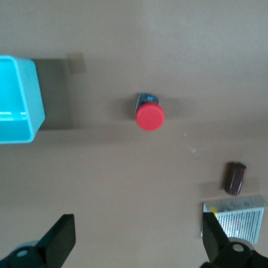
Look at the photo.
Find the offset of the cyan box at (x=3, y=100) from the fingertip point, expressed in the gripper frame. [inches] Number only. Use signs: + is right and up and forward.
(-8.6, 4.0, 6.8)
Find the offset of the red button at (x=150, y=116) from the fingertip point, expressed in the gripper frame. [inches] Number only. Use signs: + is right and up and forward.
(0.2, 3.1, 5.1)
